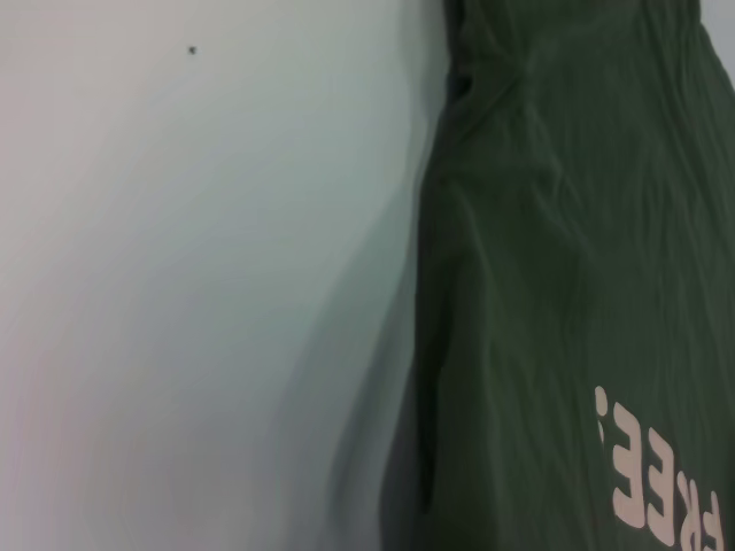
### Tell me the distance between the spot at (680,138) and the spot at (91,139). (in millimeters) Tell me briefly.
Close to 472 millimeters.

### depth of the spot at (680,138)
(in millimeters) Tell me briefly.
Roughly 515 millimeters.

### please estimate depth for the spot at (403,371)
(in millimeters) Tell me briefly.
About 219 millimeters from the camera.

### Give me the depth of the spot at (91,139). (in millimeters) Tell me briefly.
Approximately 151 millimeters.

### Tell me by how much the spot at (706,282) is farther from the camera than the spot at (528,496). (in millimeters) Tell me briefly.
Around 241 millimeters, I think.

